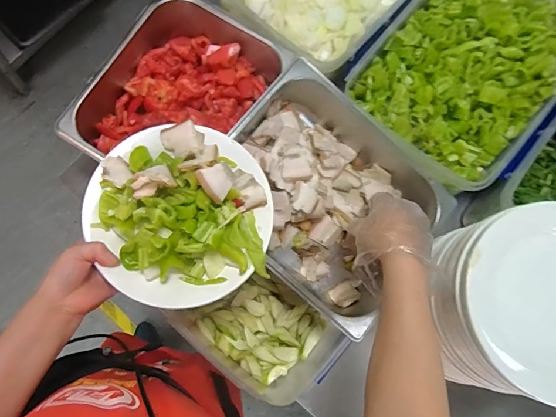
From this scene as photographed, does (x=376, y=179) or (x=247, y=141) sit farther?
(x=376, y=179)

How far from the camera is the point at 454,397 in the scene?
2.750 feet

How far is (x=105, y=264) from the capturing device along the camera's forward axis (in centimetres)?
43.6

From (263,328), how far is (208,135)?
34.2 cm

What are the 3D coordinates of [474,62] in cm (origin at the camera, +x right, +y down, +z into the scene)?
(32.8, -24.6, 74.7)

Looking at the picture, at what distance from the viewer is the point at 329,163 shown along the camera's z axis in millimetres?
637

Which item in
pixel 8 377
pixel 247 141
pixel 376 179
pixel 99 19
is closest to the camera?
pixel 8 377

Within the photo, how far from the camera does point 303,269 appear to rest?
615mm

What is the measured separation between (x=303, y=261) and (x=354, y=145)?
0.703ft

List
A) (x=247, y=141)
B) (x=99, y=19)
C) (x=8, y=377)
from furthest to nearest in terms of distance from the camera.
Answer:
(x=99, y=19) > (x=247, y=141) > (x=8, y=377)

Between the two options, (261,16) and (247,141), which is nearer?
(247,141)

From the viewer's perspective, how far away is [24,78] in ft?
7.42

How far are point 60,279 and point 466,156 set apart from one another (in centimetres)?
67.3

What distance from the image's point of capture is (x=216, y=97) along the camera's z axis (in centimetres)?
73.5

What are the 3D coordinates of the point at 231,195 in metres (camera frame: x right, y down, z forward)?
(-0.059, -0.015, 0.473)

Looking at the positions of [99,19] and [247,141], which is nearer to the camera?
[247,141]

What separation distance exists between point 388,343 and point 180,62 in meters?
0.61

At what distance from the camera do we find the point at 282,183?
57.6 cm

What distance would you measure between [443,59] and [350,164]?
0.26 metres

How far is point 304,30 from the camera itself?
706mm

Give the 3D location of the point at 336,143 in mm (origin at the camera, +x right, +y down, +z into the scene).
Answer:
(90, -104, 666)

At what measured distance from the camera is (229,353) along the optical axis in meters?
0.62

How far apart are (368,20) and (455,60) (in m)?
0.17
